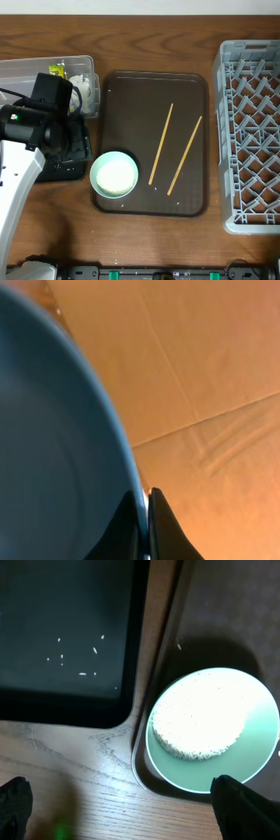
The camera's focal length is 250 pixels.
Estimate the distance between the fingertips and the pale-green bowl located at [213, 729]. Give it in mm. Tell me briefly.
190 millimeters in a straight line.
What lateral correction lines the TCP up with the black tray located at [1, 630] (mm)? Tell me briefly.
From here, 112 millimeters left.
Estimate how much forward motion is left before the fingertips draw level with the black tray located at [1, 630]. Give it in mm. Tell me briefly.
Roughly 173 millimeters ahead of the tips.
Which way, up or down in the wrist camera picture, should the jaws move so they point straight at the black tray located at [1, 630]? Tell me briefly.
Up, in the image.
